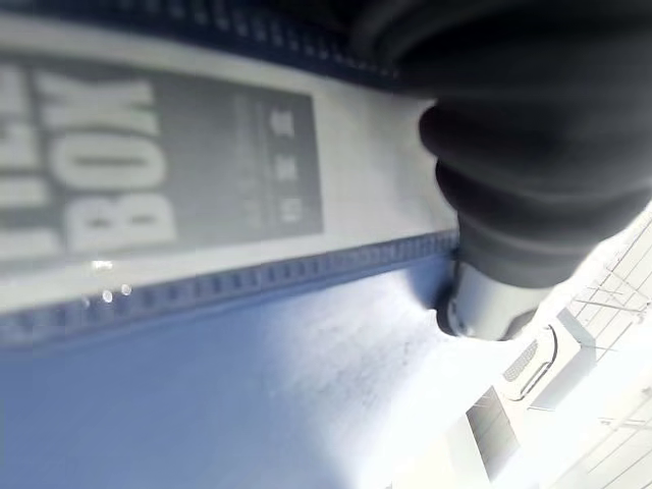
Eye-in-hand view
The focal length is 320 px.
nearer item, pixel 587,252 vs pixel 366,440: Pixel 587,252.
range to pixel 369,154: 7 cm.
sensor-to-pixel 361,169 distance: 7 cm.
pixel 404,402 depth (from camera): 14 cm.
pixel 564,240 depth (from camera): 7 cm.
